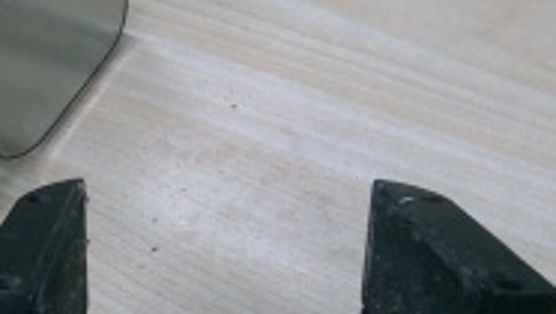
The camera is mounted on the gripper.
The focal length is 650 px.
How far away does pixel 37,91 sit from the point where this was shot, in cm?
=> Looks like 15.4 cm.
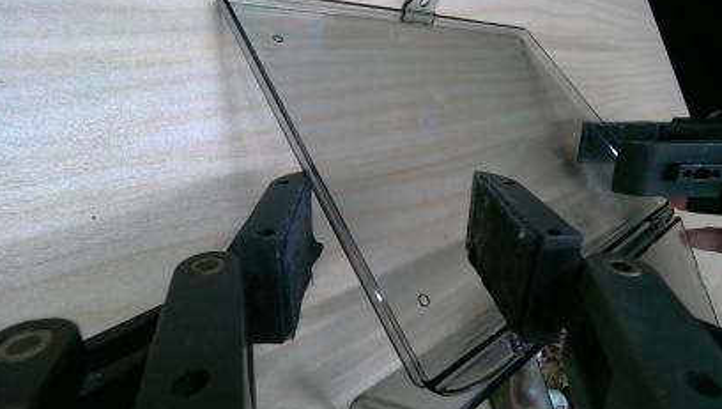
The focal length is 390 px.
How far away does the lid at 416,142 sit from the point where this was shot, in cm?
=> Looks like 15.6 cm.
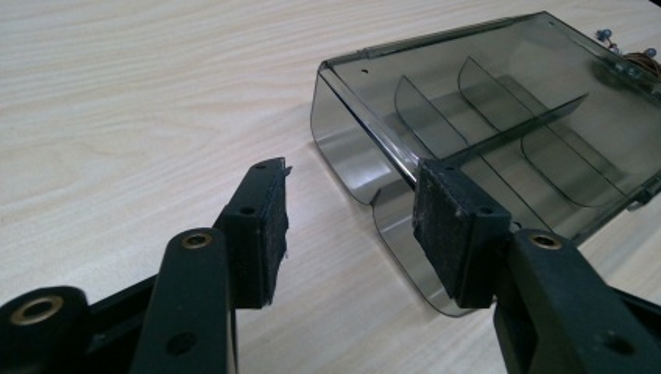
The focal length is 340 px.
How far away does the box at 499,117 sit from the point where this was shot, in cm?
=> Looks like 23.7 cm.
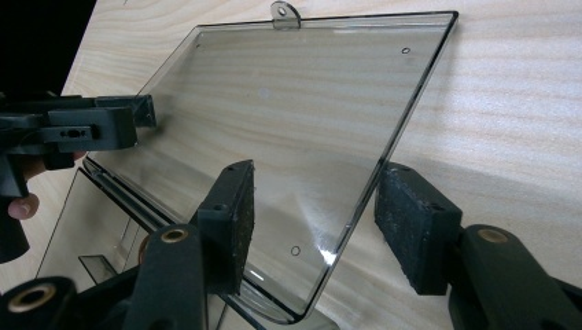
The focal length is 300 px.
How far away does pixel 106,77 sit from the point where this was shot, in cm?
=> Looks like 31.9 cm.
